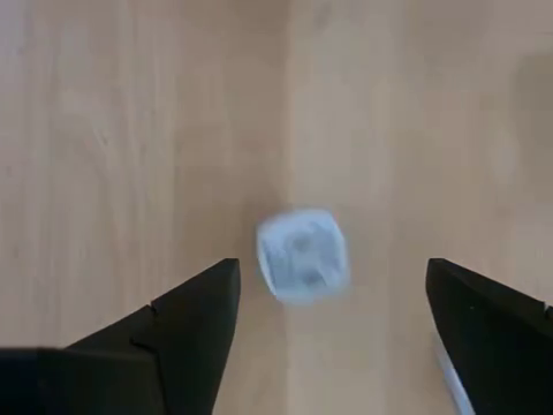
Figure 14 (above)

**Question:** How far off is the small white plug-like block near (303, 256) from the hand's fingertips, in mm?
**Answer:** 11 mm

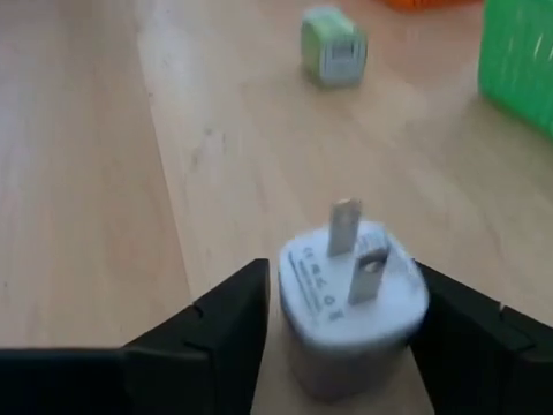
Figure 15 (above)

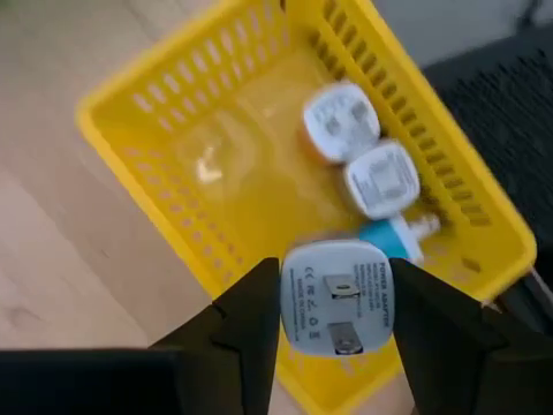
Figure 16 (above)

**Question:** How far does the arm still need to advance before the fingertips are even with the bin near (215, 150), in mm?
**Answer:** 93 mm

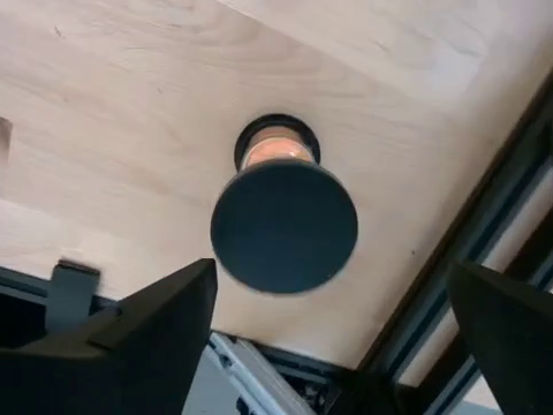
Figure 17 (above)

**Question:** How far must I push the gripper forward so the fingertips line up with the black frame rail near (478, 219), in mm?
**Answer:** 98 mm

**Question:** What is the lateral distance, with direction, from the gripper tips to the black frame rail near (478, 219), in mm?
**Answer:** 91 mm right

